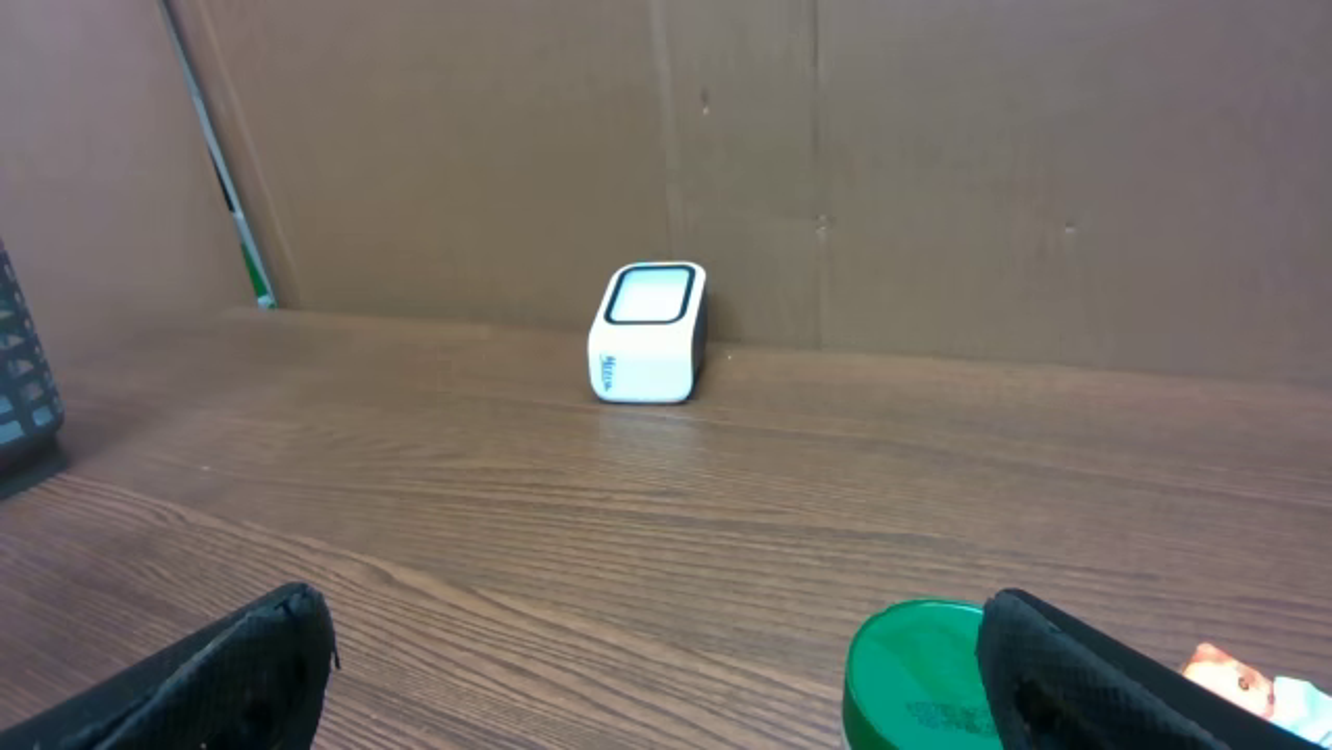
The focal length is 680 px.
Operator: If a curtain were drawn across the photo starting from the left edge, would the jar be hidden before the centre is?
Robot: no
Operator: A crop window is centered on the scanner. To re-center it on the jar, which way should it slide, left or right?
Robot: right
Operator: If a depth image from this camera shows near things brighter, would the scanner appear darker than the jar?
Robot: yes
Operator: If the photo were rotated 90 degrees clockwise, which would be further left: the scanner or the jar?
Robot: the jar
